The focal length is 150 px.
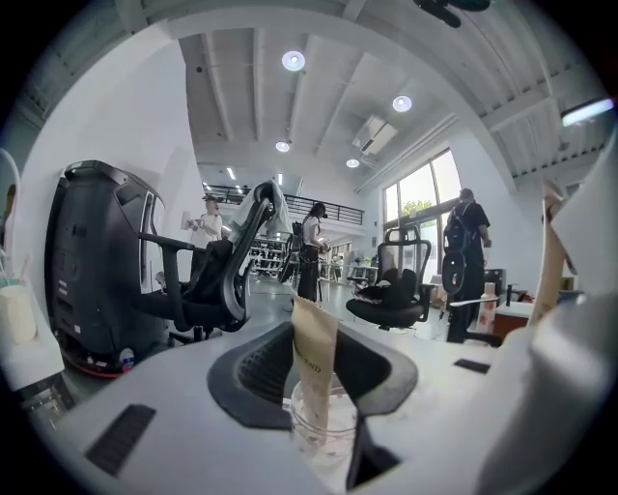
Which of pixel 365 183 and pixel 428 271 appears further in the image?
pixel 365 183

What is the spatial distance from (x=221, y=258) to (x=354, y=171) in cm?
688.4

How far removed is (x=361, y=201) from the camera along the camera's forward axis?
6.35m

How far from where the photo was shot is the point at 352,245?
6576 millimetres

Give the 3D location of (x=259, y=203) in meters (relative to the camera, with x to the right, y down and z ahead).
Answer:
(-0.256, -0.224, 0.685)

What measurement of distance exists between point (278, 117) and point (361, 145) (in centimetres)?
331.1

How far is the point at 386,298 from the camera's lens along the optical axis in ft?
3.28

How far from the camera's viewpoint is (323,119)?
4.17m

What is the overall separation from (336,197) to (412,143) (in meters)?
3.62

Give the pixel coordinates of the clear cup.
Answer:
[323, 433]

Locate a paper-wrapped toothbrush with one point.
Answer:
(314, 347)

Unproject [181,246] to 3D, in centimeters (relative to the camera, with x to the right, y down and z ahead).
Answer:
(-48.0, -0.8, 43.4)

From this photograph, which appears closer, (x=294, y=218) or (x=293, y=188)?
(x=294, y=218)

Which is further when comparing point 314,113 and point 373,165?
point 373,165

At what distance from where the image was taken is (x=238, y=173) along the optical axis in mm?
5822

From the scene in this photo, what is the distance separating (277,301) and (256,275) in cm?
325.4

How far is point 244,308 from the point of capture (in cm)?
68.6

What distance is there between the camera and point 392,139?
3881 mm

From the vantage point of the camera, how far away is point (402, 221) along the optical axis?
448.9 centimetres
